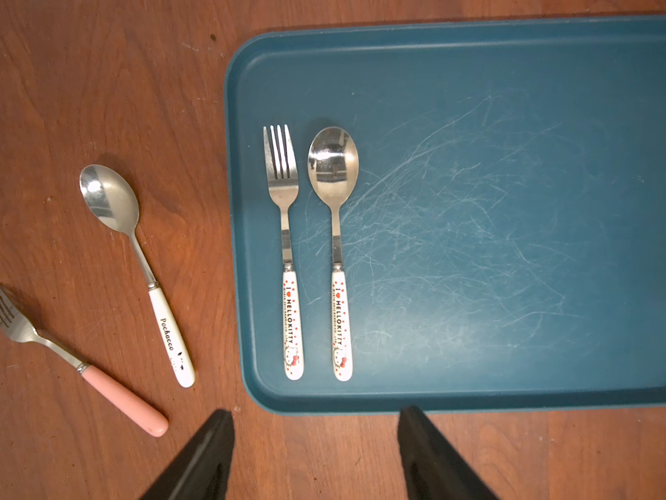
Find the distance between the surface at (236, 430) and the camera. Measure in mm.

236 mm

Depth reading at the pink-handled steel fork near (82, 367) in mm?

217 mm

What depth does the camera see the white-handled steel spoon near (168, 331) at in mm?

213 mm

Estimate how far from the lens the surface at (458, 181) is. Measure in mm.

218 mm

